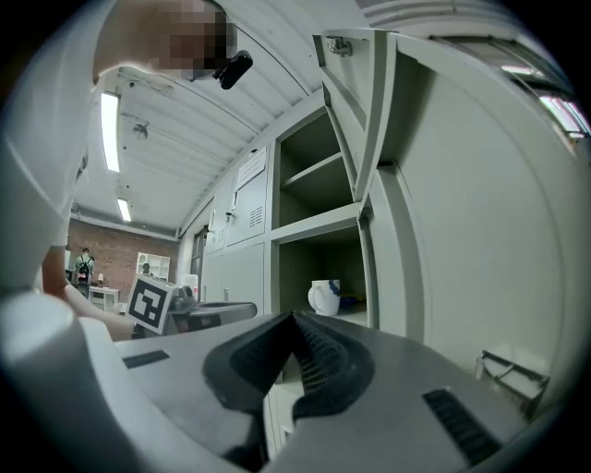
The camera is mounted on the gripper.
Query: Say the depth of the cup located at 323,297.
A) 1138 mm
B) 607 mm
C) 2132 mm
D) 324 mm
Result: D)
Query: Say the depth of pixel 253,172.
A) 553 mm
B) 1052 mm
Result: A)
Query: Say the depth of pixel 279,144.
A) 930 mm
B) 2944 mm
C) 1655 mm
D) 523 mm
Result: D)
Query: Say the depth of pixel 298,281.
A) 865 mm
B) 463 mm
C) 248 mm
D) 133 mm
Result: B)
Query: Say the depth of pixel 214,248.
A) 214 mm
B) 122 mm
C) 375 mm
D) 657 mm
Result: D)
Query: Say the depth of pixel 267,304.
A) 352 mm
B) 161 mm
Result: A)
